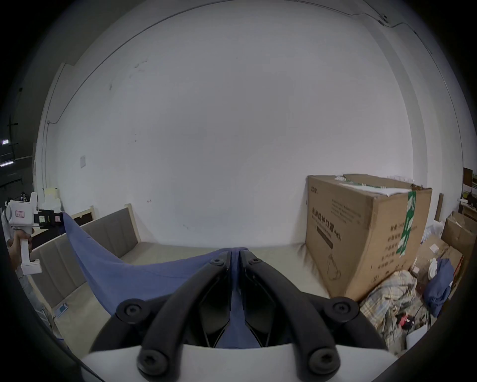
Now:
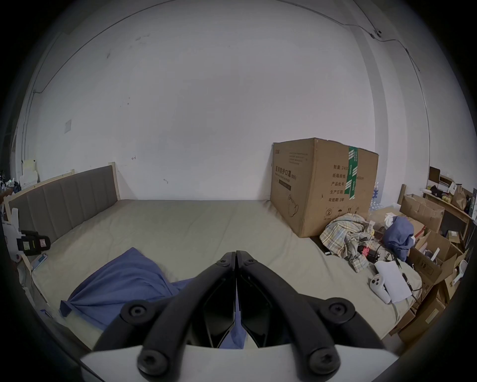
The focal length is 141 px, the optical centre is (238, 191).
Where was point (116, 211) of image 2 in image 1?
[138, 257]
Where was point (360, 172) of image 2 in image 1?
[415, 221]
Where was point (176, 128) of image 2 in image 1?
[190, 168]
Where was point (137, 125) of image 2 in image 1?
[148, 165]
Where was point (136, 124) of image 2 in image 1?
[146, 164]
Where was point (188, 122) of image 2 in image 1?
[203, 161]
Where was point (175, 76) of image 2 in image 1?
[181, 105]
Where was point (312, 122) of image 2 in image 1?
[351, 143]
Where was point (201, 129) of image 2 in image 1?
[219, 168]
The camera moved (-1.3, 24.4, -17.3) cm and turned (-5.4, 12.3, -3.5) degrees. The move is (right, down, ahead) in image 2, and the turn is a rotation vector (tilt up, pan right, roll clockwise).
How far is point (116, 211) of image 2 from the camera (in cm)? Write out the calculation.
In image 1: (138, 257)
Lens distortion: too large to triangulate
Depth by eye: about 84.9 cm
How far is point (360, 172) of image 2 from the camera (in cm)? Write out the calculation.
In image 1: (415, 221)
Lens distortion: too large to triangulate
Depth by eye: about 58.4 cm
